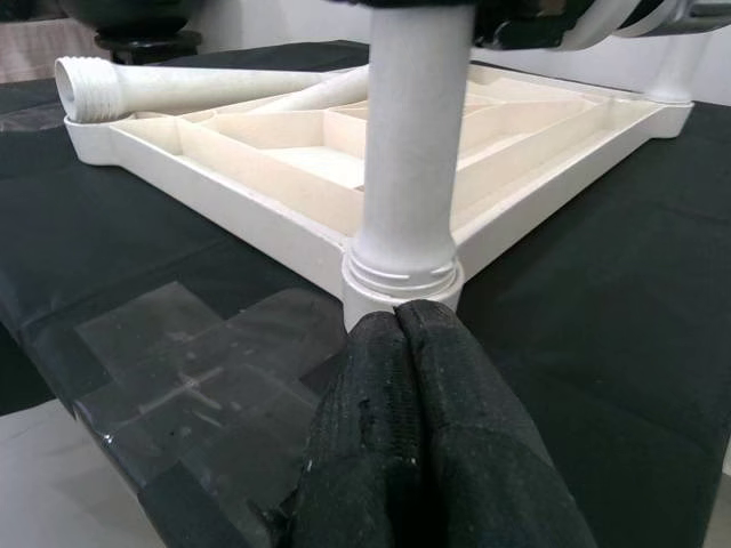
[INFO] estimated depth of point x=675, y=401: 0.168 metres.
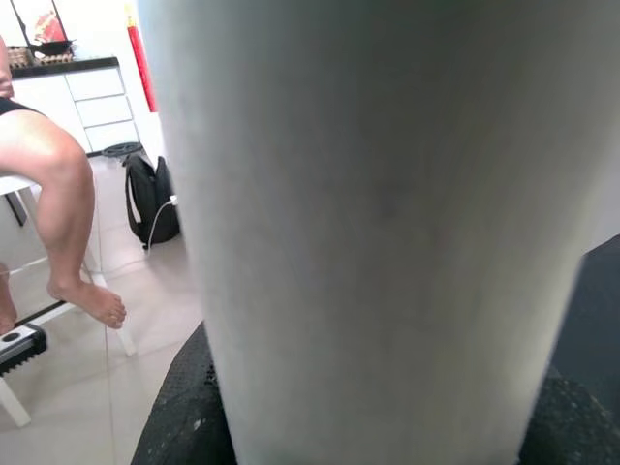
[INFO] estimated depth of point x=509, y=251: 0.051 metres.
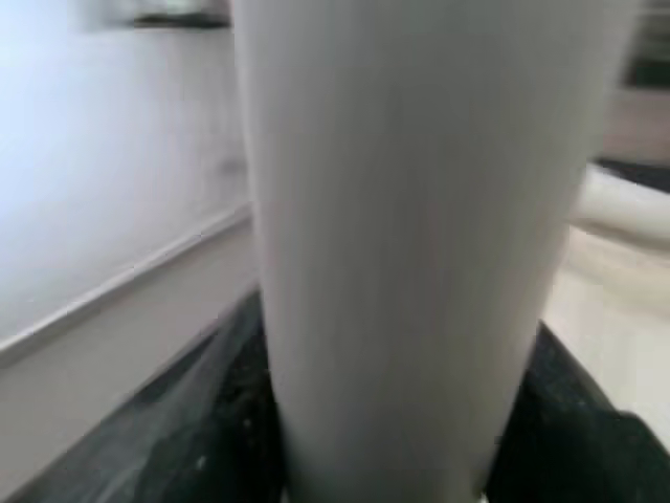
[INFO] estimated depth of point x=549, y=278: 0.059 metres.
